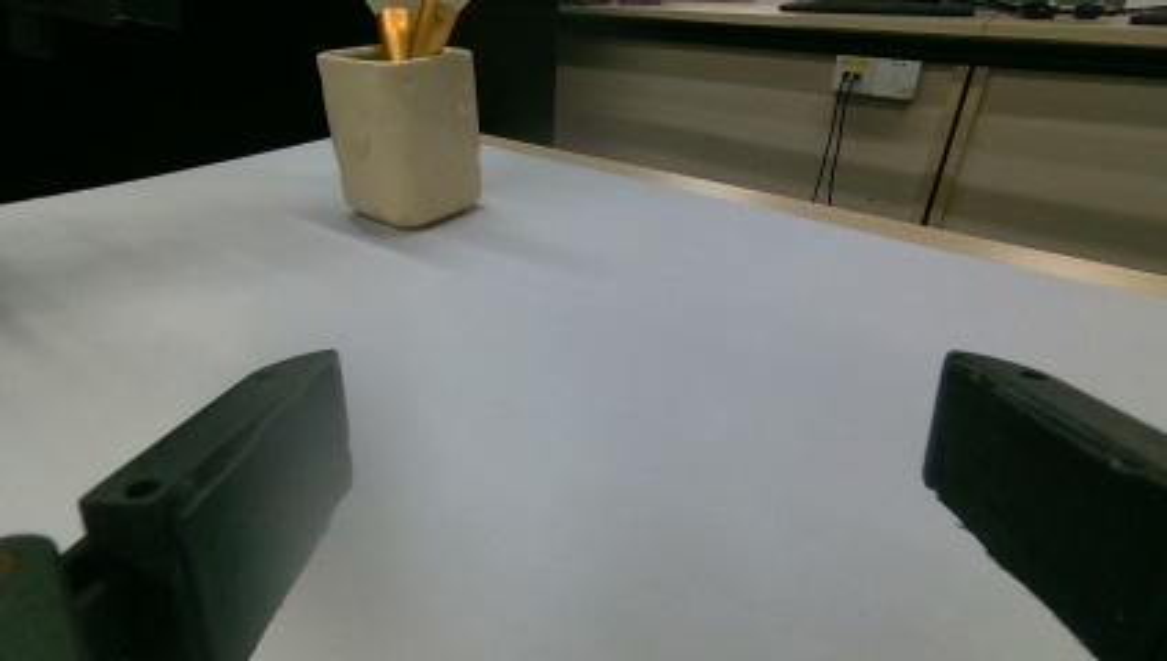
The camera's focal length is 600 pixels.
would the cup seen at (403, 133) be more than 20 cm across No.
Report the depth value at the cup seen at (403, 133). 37.5 cm.
